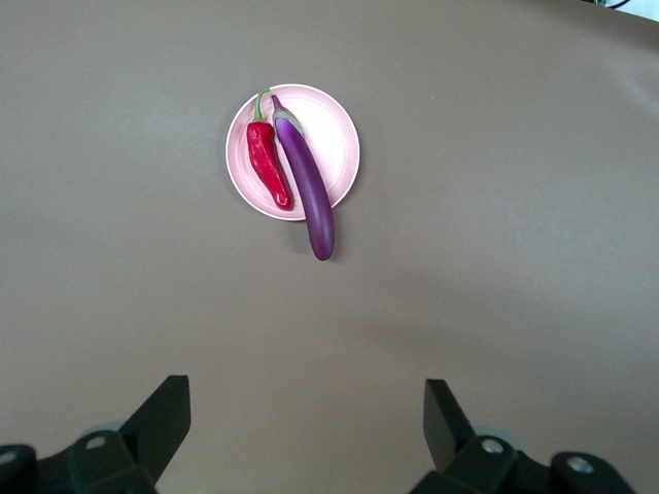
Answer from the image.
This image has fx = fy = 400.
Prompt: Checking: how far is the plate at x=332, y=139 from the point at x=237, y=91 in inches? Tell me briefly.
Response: roughly 6.4 in

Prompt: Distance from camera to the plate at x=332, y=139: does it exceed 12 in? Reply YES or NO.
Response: YES

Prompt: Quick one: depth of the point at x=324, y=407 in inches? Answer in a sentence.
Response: It's roughly 26.1 in from the lens.

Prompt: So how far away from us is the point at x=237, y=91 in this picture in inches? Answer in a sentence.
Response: I'd say 23.8 in.

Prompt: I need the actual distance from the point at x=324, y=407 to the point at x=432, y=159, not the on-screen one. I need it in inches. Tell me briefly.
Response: approx 17.3 in

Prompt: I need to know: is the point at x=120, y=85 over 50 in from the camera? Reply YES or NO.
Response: NO

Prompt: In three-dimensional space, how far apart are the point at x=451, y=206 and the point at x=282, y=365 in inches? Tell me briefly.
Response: 14.7 in

